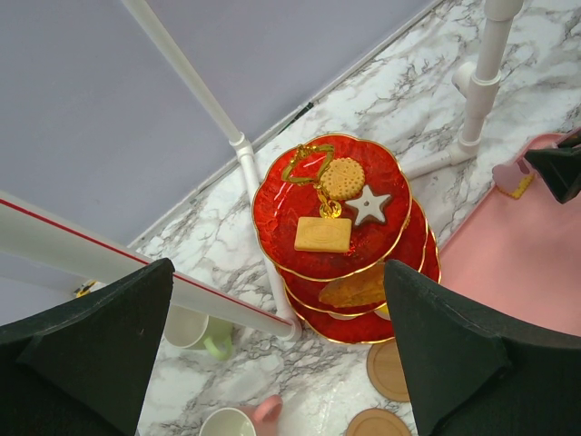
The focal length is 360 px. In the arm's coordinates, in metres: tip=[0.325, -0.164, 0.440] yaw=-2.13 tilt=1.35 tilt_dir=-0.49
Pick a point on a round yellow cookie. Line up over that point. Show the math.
Round yellow cookie: pixel (343, 177)
Going straight down, the gripper lands at: (376, 359)
Gap right in the picture: about 0.005 m (as if seen from straight overhead; perspective puts the point's pixel left of the landing spot)
Gap up in the picture: about 0.160 m
Picture right, in the arm's axes = (cos(yaw), sin(yaw)) = (cos(-2.13), sin(-2.13)) = (-0.531, -0.848)
Picture up, in the arm's axes = (-sin(yaw), cos(yaw)) = (0.848, -0.531)
Move = gap right * picture right + gap up * picture up = 0.005 * (-0.531, -0.848) + 0.160 * (0.848, -0.531) = (0.133, -0.089) m
Goal = tip + move = (0.325, -0.164) + (0.133, -0.089) = (0.458, -0.253) m
Length of the move = sqrt(0.133^2 + (-0.089)^2) = 0.160 m
Lined up before moving (within 0.02 m)? 0.160 >= 0.02, so no
